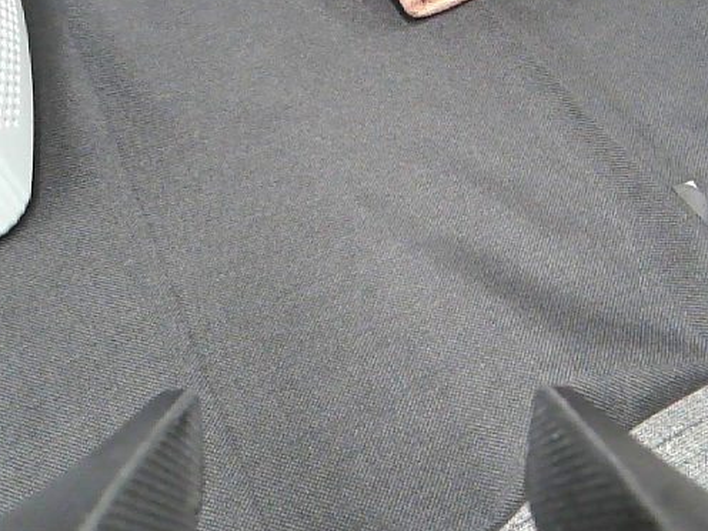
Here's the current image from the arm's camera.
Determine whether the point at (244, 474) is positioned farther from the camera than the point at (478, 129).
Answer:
No.
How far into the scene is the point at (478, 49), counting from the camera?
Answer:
19.2 inches.
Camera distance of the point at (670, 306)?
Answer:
14.8 inches.
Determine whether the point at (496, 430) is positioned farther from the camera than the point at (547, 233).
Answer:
No.
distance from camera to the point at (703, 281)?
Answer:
15.0 inches.
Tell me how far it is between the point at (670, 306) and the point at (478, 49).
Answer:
8.7 inches.
